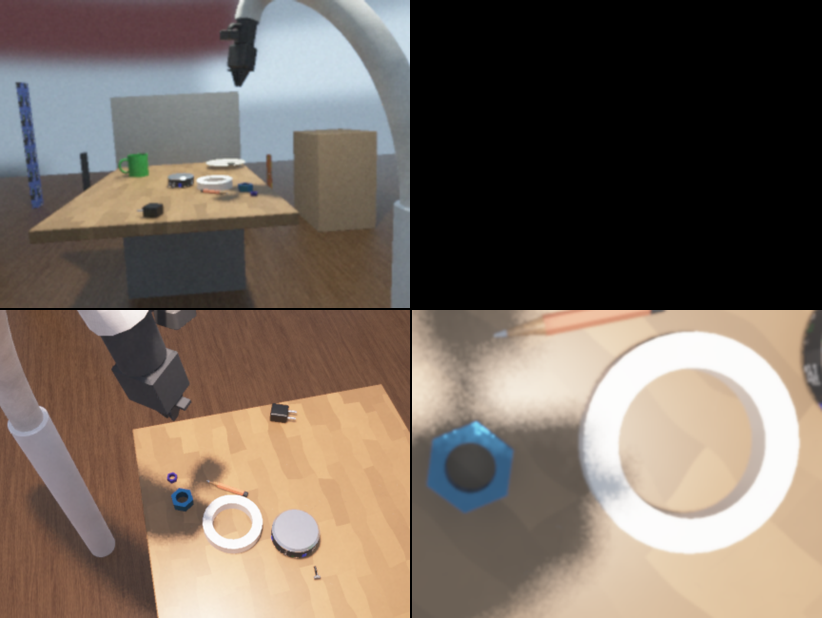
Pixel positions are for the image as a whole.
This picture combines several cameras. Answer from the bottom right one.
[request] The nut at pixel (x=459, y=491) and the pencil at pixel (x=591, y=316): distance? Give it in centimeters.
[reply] Just about 10.8 cm.
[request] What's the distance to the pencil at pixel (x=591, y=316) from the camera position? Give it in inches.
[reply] Roughly 15.8 in.
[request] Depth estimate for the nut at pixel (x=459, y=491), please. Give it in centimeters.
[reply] The camera is 38.8 cm from the nut at pixel (x=459, y=491).
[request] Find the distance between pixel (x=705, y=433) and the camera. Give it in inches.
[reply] Close to 16.7 in.
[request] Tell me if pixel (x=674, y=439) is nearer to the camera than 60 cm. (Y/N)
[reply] Y
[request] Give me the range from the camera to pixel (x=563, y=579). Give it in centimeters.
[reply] Around 42.0 cm.
